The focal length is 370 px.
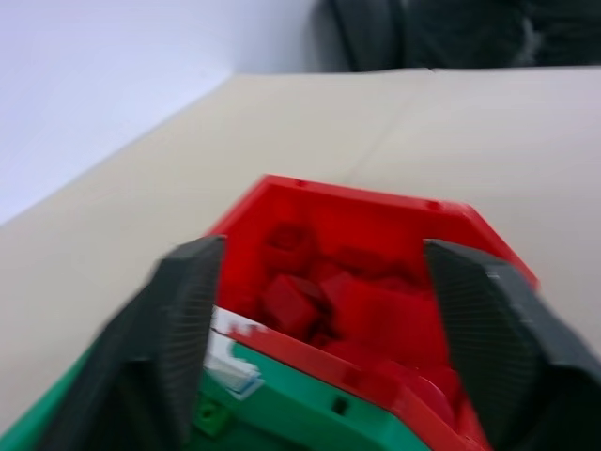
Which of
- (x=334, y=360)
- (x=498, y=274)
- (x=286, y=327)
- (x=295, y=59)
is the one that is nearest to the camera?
(x=498, y=274)

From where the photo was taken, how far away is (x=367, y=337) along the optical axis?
209 millimetres

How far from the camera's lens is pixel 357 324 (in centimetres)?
21.6

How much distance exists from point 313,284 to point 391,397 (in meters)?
0.11

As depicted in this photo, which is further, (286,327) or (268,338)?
(286,327)

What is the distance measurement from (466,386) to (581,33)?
1.03 m

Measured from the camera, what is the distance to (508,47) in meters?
0.83

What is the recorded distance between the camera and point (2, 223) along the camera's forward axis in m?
0.50

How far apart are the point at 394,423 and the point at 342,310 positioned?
91mm

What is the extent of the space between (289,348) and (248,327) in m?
0.03

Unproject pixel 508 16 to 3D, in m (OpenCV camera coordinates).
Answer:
(0.471, -0.477, 0.820)

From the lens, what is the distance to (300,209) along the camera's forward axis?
26.3 centimetres

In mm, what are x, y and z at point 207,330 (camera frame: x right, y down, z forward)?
(-21, 23, 83)

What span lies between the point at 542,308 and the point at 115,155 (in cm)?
66.7

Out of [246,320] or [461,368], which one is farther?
[246,320]

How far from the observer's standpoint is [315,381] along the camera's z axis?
15.6 centimetres

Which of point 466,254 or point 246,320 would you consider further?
point 246,320

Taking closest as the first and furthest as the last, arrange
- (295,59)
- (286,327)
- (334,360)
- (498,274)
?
(498,274), (334,360), (286,327), (295,59)

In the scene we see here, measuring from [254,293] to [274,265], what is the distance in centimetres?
2.5

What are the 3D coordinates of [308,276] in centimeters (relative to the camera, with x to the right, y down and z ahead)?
(0.6, 3.5, 26.0)

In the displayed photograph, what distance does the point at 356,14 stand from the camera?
0.94 m

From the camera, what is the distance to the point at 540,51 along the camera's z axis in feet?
2.71

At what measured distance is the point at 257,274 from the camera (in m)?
0.26
